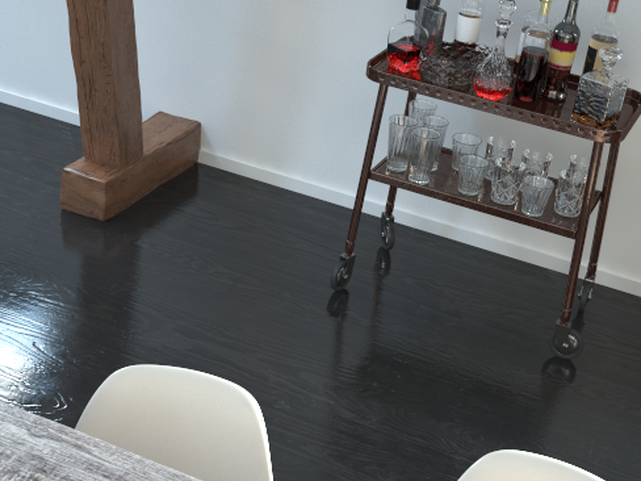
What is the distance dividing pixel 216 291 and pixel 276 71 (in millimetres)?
928

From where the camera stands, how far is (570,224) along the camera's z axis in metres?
3.36

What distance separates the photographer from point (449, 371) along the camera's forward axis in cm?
334

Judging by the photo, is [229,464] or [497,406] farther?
[497,406]

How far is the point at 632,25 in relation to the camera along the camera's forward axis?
354 centimetres

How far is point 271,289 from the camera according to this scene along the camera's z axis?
364 centimetres

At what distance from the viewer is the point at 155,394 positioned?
181 cm

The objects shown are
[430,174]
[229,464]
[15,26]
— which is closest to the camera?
[229,464]

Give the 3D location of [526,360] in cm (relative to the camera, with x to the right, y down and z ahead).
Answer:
(61, 36, 344)

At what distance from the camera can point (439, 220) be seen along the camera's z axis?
4.08 m

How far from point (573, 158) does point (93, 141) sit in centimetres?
157

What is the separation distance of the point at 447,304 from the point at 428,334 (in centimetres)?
20

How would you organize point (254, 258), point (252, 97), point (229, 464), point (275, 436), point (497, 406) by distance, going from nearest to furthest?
1. point (229, 464)
2. point (275, 436)
3. point (497, 406)
4. point (254, 258)
5. point (252, 97)

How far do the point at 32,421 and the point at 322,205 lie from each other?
257 cm

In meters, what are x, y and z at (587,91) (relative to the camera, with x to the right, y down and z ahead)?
(0.72, -0.40, 3.14)

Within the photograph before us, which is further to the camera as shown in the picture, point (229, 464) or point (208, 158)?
point (208, 158)

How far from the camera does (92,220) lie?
154 inches

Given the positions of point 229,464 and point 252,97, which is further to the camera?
point 252,97

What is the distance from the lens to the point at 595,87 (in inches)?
123

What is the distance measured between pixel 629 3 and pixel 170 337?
66.4 inches

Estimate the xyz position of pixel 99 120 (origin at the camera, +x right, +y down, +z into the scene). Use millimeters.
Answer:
(-721, -389, 3853)

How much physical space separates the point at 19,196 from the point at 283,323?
113 cm

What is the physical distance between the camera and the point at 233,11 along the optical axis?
4.11m
